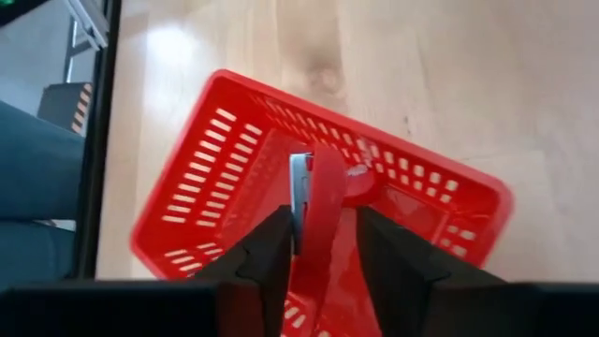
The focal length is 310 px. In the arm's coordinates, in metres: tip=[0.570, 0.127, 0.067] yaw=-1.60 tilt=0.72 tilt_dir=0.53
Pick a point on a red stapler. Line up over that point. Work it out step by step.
Red stapler: pixel (322, 215)
Where the gripper would land: (327, 220)
Gap right in the image ~ 0.006 m
Gap up in the image ~ -0.001 m
Image right, in the arm's axes = (cos(yaw), sin(yaw)) = (cos(-1.60), sin(-1.60)) = (-0.029, -1.000)
Image up, in the arm's axes = (-sin(yaw), cos(yaw)) = (1.000, -0.029)
Move = gap right * image right + gap up * image up = 0.006 * (-0.029, -1.000) + (-0.001) * (1.000, -0.029) = (-0.001, -0.006) m
New position = tip + move = (0.570, 0.127) + (-0.001, -0.006) = (0.569, 0.121) m
Length of the move = sqrt((-0.001)**2 + (-0.006)**2) = 0.006 m
Lined up to begin with (within 0.02 m)? 0.006 < 0.02, so yes
